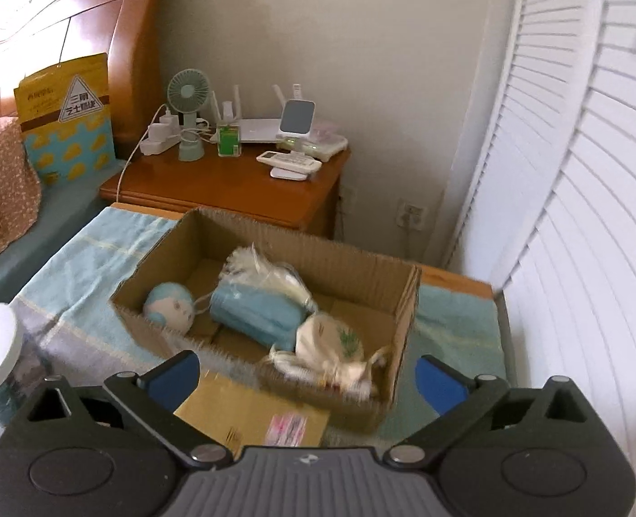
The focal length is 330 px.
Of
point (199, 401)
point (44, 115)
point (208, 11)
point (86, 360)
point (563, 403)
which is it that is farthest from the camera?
point (208, 11)

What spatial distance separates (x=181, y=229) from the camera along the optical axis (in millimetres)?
309

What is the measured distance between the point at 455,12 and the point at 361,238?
28.03 inches

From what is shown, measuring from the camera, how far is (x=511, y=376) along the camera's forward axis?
0.29 meters

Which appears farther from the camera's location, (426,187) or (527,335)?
(426,187)

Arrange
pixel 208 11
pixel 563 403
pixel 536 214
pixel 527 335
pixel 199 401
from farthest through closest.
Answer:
pixel 208 11 > pixel 536 214 > pixel 527 335 > pixel 199 401 > pixel 563 403

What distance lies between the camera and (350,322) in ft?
1.01

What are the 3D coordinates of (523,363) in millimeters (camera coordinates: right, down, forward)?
(210, 103, 284)

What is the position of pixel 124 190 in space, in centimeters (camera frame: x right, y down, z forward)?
(-40.2, -14.8, 61.0)

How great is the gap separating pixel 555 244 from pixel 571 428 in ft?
0.97

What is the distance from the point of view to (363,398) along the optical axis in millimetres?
193

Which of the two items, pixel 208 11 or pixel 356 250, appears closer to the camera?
pixel 356 250

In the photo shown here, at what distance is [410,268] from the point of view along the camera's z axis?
281 mm

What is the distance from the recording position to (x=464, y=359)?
0.946ft

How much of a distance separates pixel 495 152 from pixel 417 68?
274 mm

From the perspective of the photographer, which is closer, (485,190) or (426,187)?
(485,190)

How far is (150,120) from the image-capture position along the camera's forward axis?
76.8cm

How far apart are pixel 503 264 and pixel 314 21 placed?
2.289ft

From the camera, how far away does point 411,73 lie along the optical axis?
2.309 feet

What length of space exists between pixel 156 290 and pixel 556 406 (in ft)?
0.93

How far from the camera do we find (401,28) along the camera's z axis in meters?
0.64

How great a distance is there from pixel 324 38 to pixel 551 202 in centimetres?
66.8

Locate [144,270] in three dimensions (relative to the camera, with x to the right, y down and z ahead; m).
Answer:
(-0.150, 0.009, 0.263)
